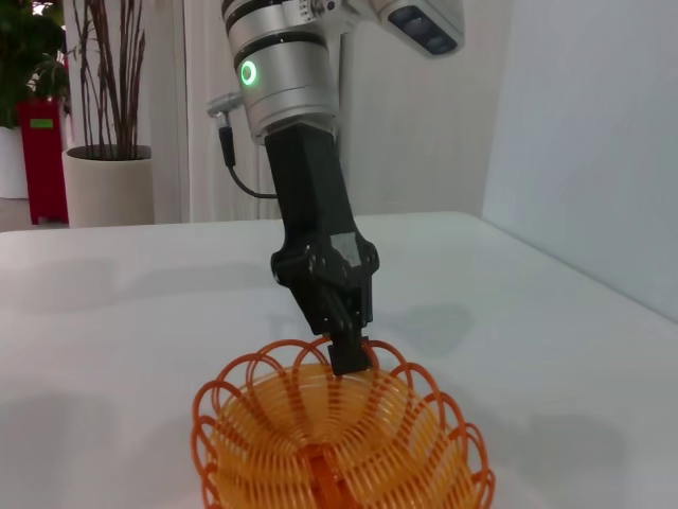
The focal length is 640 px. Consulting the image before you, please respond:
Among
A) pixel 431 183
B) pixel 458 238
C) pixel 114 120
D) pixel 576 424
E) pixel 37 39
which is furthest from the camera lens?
pixel 37 39

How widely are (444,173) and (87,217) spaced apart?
1.64 metres

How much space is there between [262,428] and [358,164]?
1.49m

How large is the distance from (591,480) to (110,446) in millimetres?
267

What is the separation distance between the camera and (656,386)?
0.46 meters

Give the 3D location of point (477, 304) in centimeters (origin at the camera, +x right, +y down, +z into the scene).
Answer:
(11.9, 4.5, 58.3)

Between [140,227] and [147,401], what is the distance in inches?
15.64

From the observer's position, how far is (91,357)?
46.2 cm

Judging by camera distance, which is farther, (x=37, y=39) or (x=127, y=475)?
(x=37, y=39)

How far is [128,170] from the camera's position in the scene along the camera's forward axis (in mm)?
2336

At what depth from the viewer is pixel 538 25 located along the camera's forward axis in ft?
2.51

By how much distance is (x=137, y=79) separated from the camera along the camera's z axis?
2.31 meters

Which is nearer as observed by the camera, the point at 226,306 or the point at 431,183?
the point at 226,306

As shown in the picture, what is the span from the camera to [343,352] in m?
0.37

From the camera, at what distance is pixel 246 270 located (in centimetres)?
64.1

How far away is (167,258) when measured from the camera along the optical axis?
66.5 centimetres

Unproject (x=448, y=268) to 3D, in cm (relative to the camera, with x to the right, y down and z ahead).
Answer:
(10.8, 1.4, 67.4)
